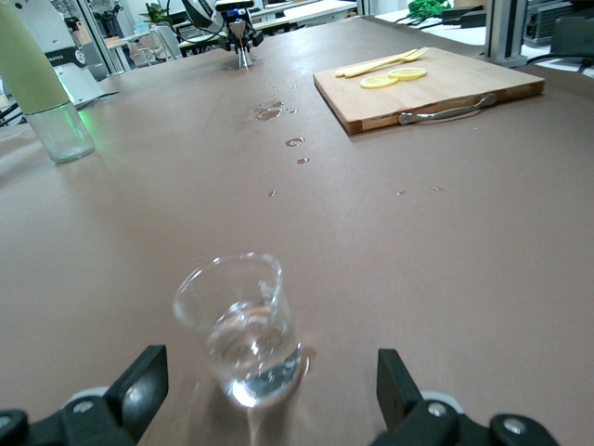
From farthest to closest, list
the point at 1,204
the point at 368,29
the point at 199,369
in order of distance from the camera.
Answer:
the point at 368,29
the point at 1,204
the point at 199,369

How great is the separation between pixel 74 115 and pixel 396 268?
1.966 ft

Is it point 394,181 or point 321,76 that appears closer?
point 394,181

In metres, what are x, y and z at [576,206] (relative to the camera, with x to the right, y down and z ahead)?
(0.190, -0.012, 0.243)

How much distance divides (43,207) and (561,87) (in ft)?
2.136

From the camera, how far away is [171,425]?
17.1 cm

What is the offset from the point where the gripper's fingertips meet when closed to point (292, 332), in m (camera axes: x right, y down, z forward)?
(0.007, 0.001, 0.039)

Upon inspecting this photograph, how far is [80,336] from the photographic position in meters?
0.234

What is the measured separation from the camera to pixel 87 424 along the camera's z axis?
0.098m

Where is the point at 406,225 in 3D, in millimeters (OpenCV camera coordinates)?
(79, 1, 264)

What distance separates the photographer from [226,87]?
2.762ft

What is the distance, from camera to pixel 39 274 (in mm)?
311

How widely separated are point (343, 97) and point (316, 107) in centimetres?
5.5

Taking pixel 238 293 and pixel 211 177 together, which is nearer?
pixel 238 293

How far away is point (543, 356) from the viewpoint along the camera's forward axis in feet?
0.531

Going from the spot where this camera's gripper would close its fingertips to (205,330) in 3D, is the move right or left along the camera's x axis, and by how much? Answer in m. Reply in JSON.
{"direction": "left", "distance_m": 0.045}

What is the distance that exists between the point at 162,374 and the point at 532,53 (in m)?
0.720

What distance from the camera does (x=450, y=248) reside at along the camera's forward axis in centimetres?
23.4

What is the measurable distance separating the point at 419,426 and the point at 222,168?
37.4cm

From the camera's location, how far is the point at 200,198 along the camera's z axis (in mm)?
373

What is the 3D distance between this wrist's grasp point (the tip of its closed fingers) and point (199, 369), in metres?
0.057

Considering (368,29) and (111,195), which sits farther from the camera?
(368,29)

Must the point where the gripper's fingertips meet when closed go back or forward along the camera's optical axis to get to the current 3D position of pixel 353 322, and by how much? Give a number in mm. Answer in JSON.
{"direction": "forward", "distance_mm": 36}

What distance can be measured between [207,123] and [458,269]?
51.4cm

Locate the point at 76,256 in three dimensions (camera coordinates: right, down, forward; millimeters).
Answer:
(-202, 29, 323)

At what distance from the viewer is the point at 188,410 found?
175 mm

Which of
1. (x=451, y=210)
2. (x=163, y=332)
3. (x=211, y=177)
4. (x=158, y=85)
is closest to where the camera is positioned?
(x=163, y=332)
